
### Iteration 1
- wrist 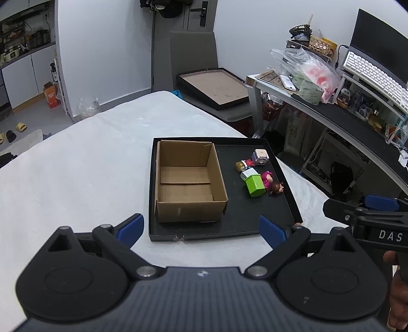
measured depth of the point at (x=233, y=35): 1.00 m.
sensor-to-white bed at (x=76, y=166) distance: 0.54 m.
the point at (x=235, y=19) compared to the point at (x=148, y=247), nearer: The point at (x=148, y=247).
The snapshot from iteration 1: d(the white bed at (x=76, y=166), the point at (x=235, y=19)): 1.20 m.

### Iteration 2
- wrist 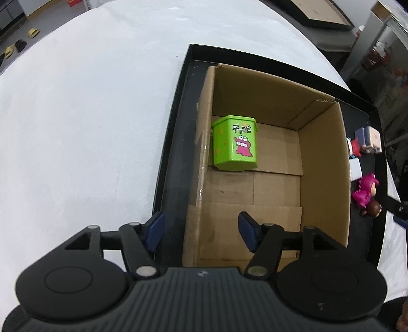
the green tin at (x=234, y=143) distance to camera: 0.19 m.
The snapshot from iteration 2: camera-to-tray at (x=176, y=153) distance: 0.24 m.
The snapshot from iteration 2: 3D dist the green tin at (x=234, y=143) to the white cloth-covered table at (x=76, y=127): 0.24 m.
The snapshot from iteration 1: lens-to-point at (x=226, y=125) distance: 0.77 m.
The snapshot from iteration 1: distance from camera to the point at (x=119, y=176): 0.53 m.
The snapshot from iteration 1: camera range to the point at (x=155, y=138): 0.62 m.
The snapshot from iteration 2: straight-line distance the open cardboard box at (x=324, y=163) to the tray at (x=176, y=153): 0.19 m.
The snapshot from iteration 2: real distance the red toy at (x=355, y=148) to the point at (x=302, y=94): 0.18 m.
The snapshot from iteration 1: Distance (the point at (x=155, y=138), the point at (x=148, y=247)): 0.36 m.
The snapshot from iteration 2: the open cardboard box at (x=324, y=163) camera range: 0.19 m.
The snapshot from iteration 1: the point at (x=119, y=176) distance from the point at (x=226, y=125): 0.47 m.
